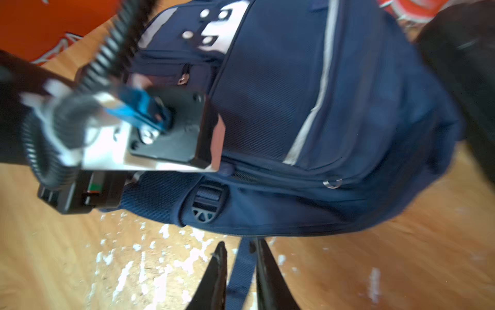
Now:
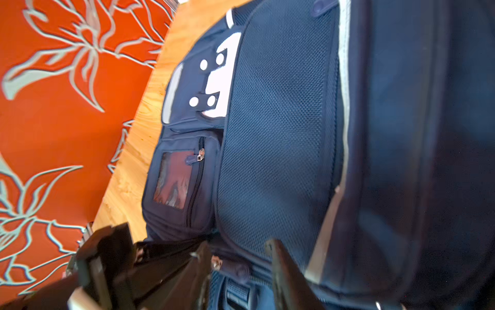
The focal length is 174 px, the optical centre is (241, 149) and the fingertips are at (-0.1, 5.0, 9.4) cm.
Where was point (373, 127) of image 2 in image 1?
[340, 76]
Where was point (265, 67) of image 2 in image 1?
[269, 29]
